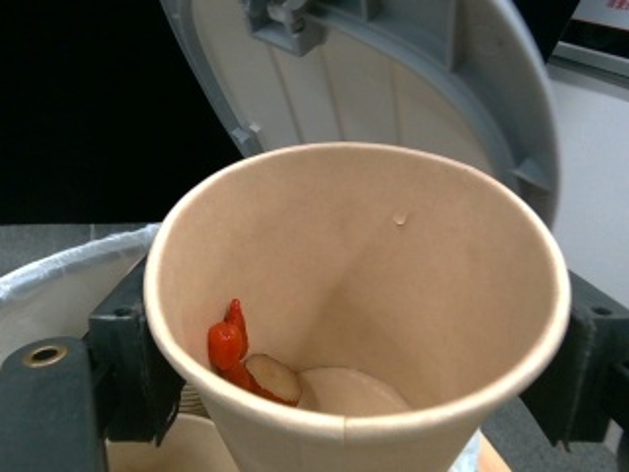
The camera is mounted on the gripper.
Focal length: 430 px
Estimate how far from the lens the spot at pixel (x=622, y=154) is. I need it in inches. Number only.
48.6
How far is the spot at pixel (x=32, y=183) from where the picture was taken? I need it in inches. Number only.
40.5
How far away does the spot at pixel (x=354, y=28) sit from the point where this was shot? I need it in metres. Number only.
0.124
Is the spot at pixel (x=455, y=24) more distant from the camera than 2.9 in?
yes
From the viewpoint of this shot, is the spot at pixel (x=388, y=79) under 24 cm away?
yes
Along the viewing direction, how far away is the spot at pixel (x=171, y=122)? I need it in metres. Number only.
1.050
